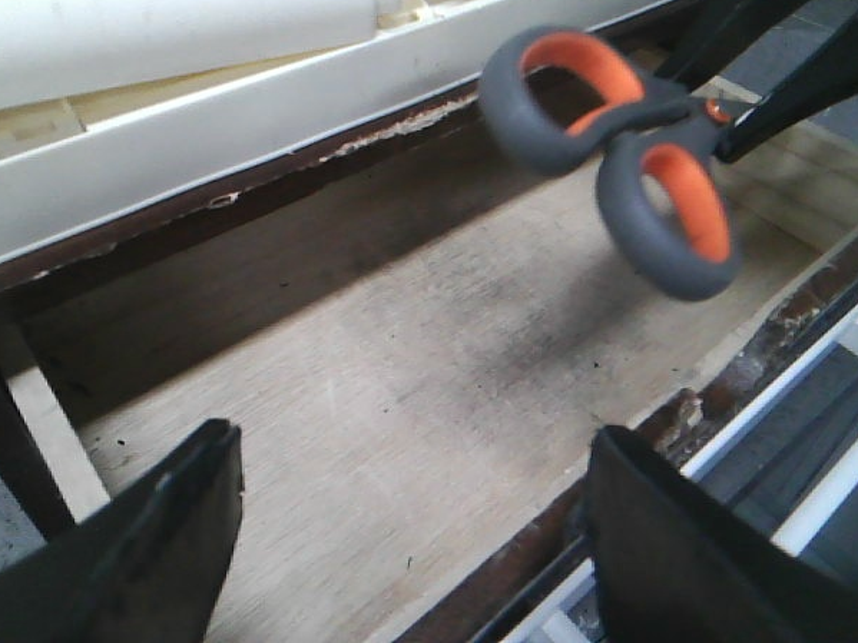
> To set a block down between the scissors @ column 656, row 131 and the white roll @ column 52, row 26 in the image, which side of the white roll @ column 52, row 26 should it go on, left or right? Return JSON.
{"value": "right"}
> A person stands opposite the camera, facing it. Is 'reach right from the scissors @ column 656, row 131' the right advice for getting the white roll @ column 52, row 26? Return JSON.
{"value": "yes"}
